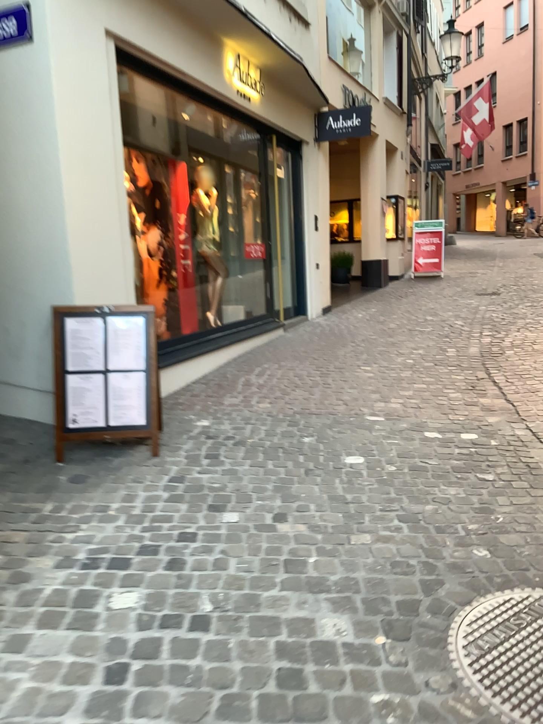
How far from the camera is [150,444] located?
340 cm

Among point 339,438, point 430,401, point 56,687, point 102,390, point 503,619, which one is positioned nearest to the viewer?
point 56,687

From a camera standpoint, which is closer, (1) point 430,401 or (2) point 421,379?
(1) point 430,401

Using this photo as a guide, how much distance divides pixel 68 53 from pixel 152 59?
39.7 inches

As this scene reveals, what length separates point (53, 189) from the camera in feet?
11.6

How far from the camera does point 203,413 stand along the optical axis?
4.14 meters

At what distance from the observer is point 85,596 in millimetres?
2062

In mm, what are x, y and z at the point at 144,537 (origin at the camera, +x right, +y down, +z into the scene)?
(-512, 744, 2451)

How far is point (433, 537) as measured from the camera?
2.45 meters

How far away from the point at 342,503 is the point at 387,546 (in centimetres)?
40

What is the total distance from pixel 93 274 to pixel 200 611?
249 centimetres

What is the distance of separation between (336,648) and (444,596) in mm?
470

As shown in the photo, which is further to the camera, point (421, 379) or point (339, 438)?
point (421, 379)

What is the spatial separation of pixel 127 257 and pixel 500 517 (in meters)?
2.80

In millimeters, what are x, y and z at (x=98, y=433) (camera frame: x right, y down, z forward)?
(-939, 431, 3312)

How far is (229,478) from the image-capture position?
3.06m

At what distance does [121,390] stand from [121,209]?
137 cm

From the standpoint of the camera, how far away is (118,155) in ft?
13.0

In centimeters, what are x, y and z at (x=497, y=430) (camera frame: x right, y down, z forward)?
(139, 46, 370)

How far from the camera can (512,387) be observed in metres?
4.56

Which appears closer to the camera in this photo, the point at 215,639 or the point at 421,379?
the point at 215,639

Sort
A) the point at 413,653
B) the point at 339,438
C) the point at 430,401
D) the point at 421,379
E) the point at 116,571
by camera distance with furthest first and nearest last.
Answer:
the point at 421,379
the point at 430,401
the point at 339,438
the point at 116,571
the point at 413,653

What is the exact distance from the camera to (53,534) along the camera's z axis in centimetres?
247
